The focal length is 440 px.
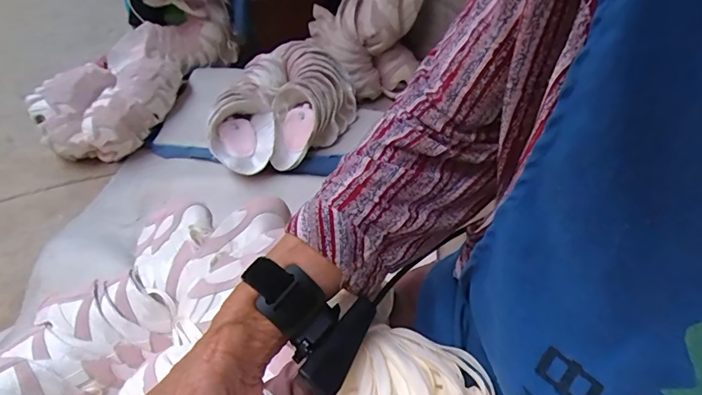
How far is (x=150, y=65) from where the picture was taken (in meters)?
1.299

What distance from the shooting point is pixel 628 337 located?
196mm

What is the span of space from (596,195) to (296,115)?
3.253 feet

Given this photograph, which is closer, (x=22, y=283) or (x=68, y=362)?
(x=68, y=362)

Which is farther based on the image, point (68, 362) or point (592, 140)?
point (68, 362)

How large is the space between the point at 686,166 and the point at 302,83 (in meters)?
1.061

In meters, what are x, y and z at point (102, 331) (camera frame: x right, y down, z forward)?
(-0.349, 0.188, 0.613)

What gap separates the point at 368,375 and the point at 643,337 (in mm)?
173

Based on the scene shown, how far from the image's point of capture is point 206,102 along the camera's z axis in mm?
1420

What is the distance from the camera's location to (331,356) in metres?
0.287

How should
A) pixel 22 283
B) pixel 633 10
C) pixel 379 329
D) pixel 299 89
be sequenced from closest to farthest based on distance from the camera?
1. pixel 633 10
2. pixel 379 329
3. pixel 22 283
4. pixel 299 89

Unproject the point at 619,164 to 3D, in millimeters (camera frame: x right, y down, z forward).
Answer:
(112, -14, 182)

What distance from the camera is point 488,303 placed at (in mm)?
257

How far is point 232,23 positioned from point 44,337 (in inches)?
47.87

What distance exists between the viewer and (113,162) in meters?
1.207

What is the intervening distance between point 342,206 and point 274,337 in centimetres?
9.3

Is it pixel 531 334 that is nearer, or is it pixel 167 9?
pixel 531 334

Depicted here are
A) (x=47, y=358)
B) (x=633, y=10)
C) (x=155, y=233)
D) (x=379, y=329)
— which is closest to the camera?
(x=633, y=10)

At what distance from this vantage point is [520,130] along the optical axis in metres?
0.265

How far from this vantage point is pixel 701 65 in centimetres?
15.1

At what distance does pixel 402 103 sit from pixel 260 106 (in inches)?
35.43

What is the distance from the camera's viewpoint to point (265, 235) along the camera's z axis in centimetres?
64.4

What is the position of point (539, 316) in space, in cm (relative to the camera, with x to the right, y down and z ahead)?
(9.7, 6.1, 22.5)
